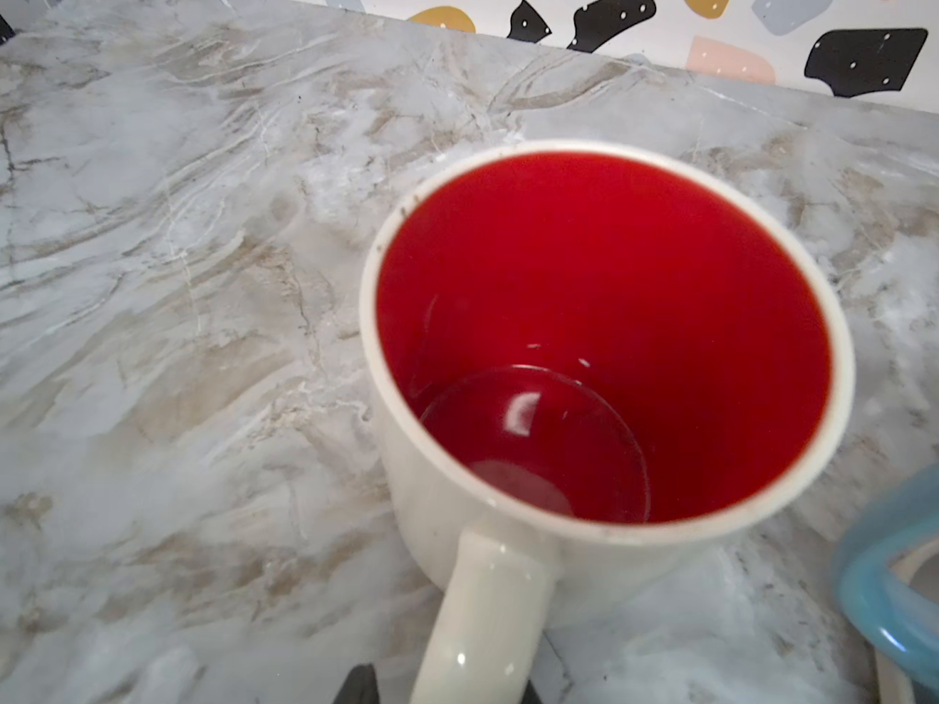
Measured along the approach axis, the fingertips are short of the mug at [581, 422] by 68 millimetres.
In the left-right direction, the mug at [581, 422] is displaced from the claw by 42 millimetres right.
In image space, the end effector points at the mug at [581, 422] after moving up.
